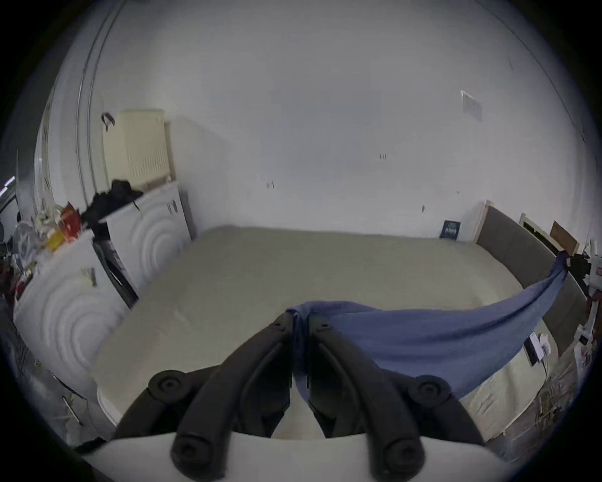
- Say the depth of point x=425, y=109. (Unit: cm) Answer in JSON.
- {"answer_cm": 66.7}
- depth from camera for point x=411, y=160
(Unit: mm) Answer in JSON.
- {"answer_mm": 843}
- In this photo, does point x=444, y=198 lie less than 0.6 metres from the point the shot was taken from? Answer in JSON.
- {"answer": false}
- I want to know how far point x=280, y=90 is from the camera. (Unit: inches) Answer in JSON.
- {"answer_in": 28.5}
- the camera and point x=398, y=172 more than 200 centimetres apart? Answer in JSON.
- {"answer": false}
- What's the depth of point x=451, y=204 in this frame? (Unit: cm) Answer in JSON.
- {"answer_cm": 92.8}
